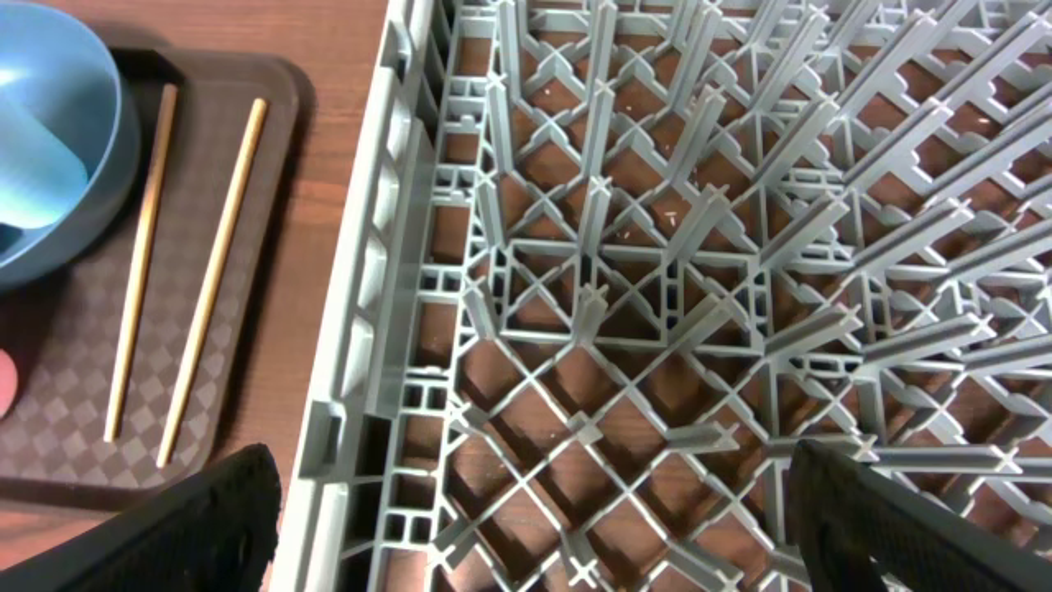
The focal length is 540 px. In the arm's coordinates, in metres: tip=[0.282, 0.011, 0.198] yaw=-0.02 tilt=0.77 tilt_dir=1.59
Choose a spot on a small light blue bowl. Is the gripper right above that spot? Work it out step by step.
Small light blue bowl: at (59, 76)
Spot straight below the gripper: (535, 485)
Offset right in the image ≈ -0.320 m
Offset up in the image ≈ 0.255 m
Image right, in the arm's axes = (cos(yaw), sin(yaw)) = (cos(-0.02), sin(-0.02)) = (1.000, -0.020)
Image up, in the arm's axes = (-sin(yaw), cos(yaw)) = (0.020, 1.000)
Move = offset right * image right + offset up * image up = -0.320 * (1.000, -0.020) + 0.255 * (0.020, 1.000) = (-0.315, 0.261) m
Goal = tip + move = (0.282, 0.011) + (-0.315, 0.261) = (-0.033, 0.272) m
Distance to move = sqrt((-0.315)^2 + 0.261^2) = 0.409 m
Lined up (within 0.02 m)? 0.409 >= 0.02, so no
